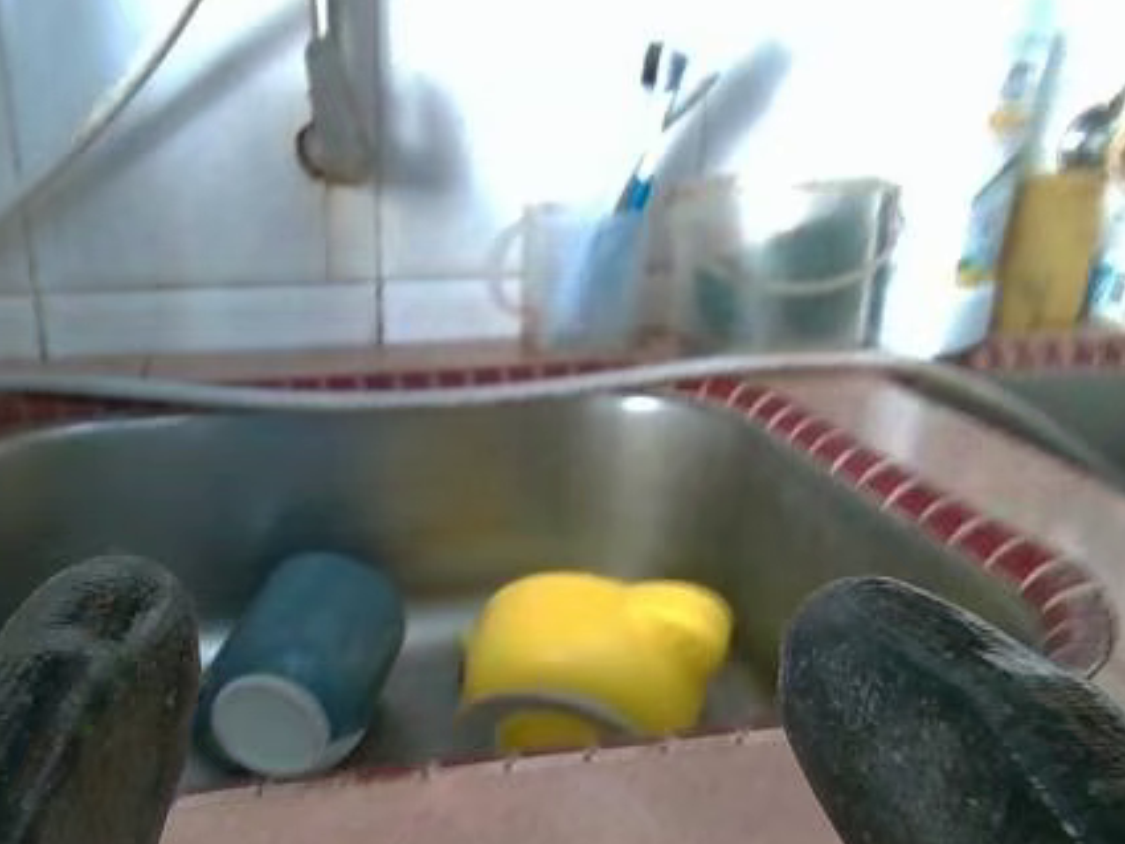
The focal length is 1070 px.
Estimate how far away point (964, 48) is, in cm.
52.2
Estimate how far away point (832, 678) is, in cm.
9.4
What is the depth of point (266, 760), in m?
0.481
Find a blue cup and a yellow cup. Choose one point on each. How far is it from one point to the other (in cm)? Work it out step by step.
Blue cup: pixel (289, 694), depth ≈ 46.5 cm
Yellow cup: pixel (636, 652), depth ≈ 43.0 cm
Difference across the image ≈ 14.5 cm
Depth difference = 46.5 − 43.0 = 3.5 cm
Distance = √(difference across the image² + depth difference²) = √(14.5² + 3.5²) = 14.9 cm
